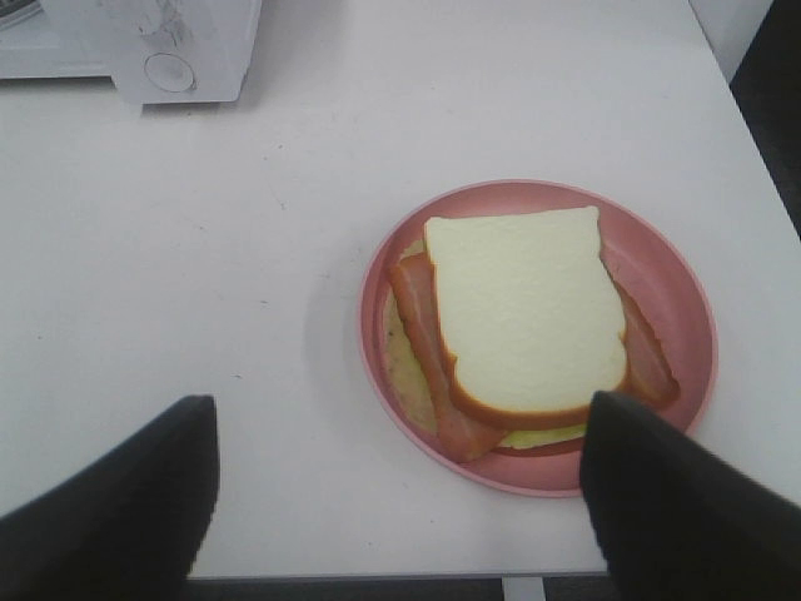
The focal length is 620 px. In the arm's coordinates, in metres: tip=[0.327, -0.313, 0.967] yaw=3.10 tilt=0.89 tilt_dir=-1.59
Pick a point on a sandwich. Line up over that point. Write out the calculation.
Sandwich: at (526, 314)
Spot straight below the gripper: (403, 564)
Offset right in the picture ≈ 0.069 m
Offset up in the picture ≈ 0.120 m
Picture right, in the arm's axes = (cos(yaw), sin(yaw)) = (cos(3.10), sin(3.10)) = (-0.999, 0.042)
Picture up, in the arm's axes = (-sin(yaw), cos(yaw)) = (-0.042, -0.999)
Move = offset right * picture right + offset up * picture up = 0.069 * (-0.999, 0.042) + 0.120 * (-0.042, -0.999) = (-0.074, -0.117) m
Goal = tip + move = (0.327, -0.313) + (-0.074, -0.117) = (0.253, -0.430) m
Length of the move = sqrt((-0.074)^2 + (-0.117)^2) = 0.138 m
Lined up already (within 0.02 m)? 0.138 >= 0.02, so no
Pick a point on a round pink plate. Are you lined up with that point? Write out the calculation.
Round pink plate: at (663, 282)
Spot straight below the gripper: (403, 564)
Offset right in the picture ≈ 0.166 m
Offset up in the picture ≈ 0.159 m
Picture right, in the arm's axes = (cos(yaw), sin(yaw)) = (cos(3.10), sin(3.10)) = (-0.999, 0.042)
Picture up, in the arm's axes = (-sin(yaw), cos(yaw)) = (-0.042, -0.999)
Move = offset right * picture right + offset up * picture up = 0.166 * (-0.999, 0.042) + 0.159 * (-0.042, -0.999) = (-0.173, -0.152) m
Goal = tip + move = (0.327, -0.313) + (-0.173, -0.152) = (0.154, -0.465) m
Length of the move = sqrt((-0.173)^2 + (-0.152)^2) = 0.230 m
Lined up (within 0.02 m)? 0.230 >= 0.02, so no
